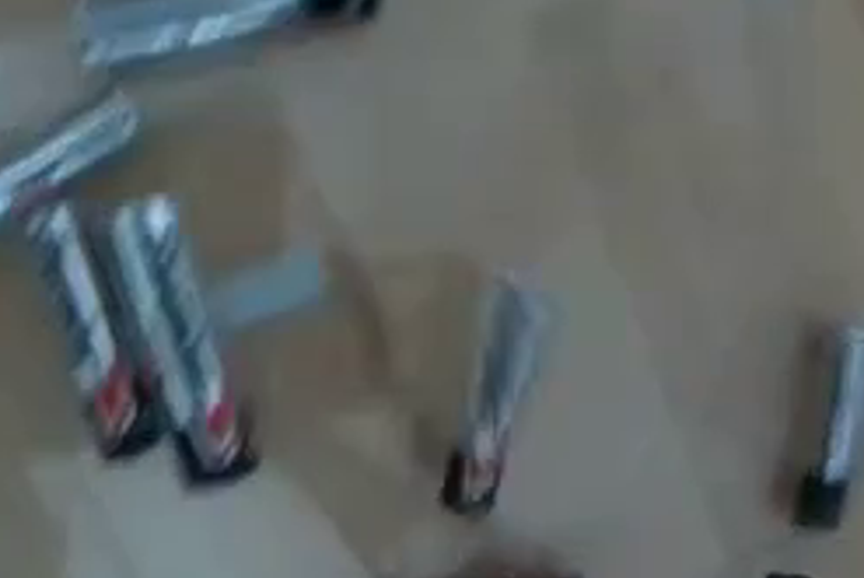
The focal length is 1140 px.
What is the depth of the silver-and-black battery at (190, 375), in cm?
20.2
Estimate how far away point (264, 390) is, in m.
0.210
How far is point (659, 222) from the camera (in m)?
0.223
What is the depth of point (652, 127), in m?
0.219
